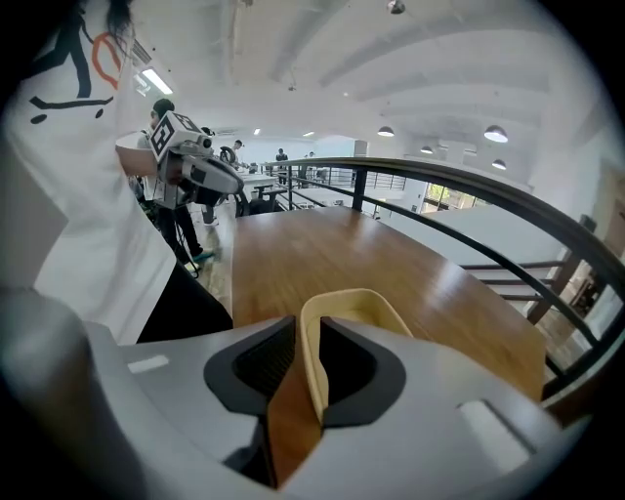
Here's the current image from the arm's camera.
Prompt: Find the difference in distance from the camera, the spot at pixel (321, 126) versus the spot at pixel (364, 268). Reply in plain English.
Response: 157.3 inches, approximately.

Prompt: Quick one: the spot at pixel (227, 301) or the spot at pixel (448, 279), which is farther out from the camera? Reply in plain English.
Response: The spot at pixel (227, 301) is deeper.

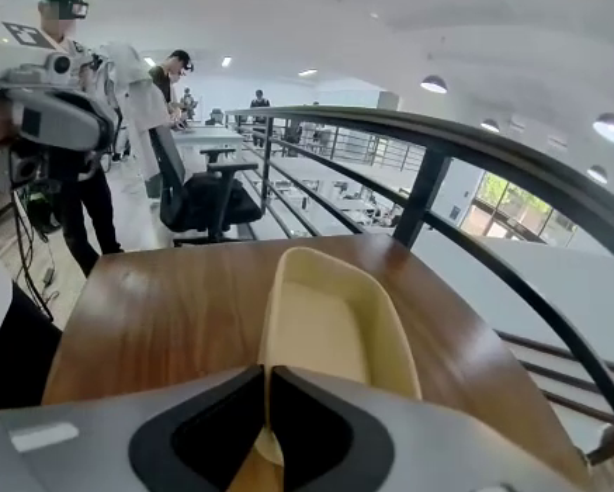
Prompt: Find the difference in distance from the camera, the spot at pixel (120, 279) versus the spot at pixel (349, 356). Reply in plain English.
Response: 3.3 inches, approximately.

Prompt: Quick one: the spot at pixel (211, 219) or the spot at pixel (328, 94), which is farther out from the camera? Reply in plain English.
Response: The spot at pixel (328, 94) is deeper.

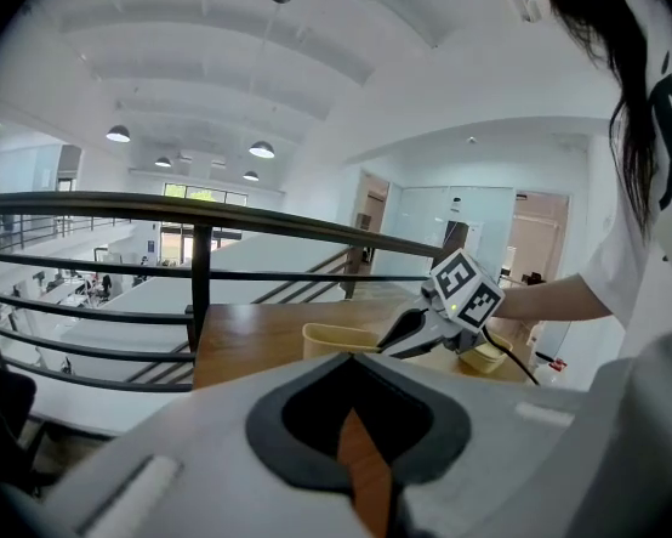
Prompt: Quick one: the spot at pixel (372, 344) or the spot at pixel (427, 134), which is farther out from the camera? Reply in plain English.
Response: The spot at pixel (427, 134) is deeper.

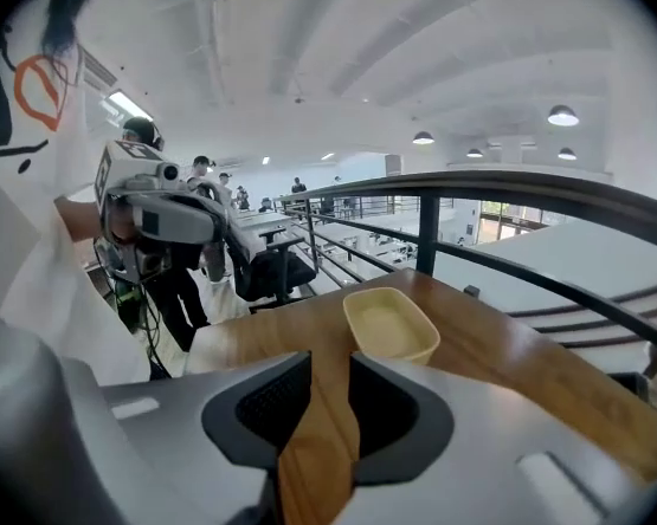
Prompt: Quick one: the spot at pixel (242, 258) or the spot at pixel (221, 148), which is farther out from the camera? Reply in plain English.
Response: The spot at pixel (221, 148) is deeper.

